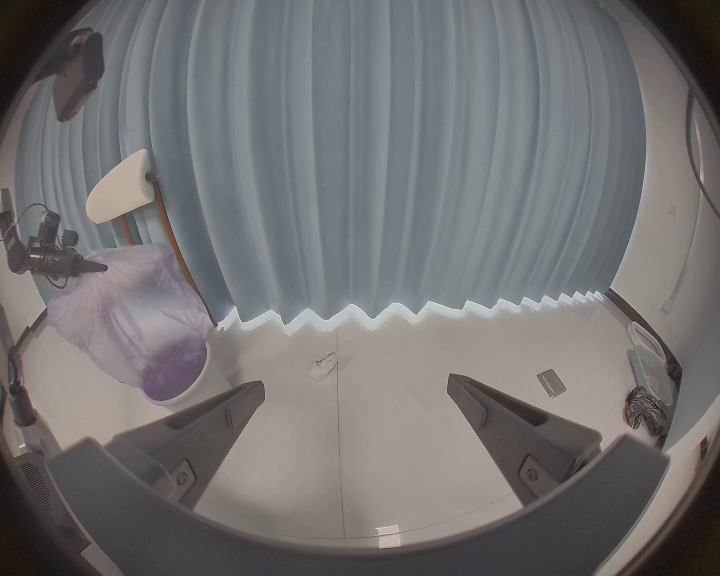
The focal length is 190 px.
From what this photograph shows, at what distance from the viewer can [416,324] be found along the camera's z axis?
2.725ft

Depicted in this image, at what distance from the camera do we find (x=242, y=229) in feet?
2.113

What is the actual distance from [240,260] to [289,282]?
215mm

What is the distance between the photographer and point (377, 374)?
634 millimetres

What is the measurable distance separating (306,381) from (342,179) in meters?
0.669

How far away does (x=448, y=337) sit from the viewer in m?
0.755

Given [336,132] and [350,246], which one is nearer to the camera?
[336,132]

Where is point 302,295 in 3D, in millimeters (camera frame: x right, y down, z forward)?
(-246, 29, 813)

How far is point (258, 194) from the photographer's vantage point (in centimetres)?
51.0

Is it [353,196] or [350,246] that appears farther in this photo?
[350,246]

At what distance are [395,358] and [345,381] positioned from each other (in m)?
0.202

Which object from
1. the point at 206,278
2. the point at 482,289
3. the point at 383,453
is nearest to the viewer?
the point at 383,453

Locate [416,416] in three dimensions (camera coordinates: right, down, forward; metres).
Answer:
(0.168, 0.380, 0.503)

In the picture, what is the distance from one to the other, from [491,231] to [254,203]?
0.848 m

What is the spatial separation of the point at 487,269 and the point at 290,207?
83.8 centimetres

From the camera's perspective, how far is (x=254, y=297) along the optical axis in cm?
78.8

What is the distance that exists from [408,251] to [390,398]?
0.516 metres

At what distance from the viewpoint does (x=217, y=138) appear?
433 mm

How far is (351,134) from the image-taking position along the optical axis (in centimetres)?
49.6

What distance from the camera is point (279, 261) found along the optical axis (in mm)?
667

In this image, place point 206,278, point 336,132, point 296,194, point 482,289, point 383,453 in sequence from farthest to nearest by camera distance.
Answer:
point 482,289
point 206,278
point 296,194
point 336,132
point 383,453

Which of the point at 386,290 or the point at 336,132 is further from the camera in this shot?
the point at 386,290

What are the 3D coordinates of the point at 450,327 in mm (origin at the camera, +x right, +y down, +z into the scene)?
(400, 171, 800)
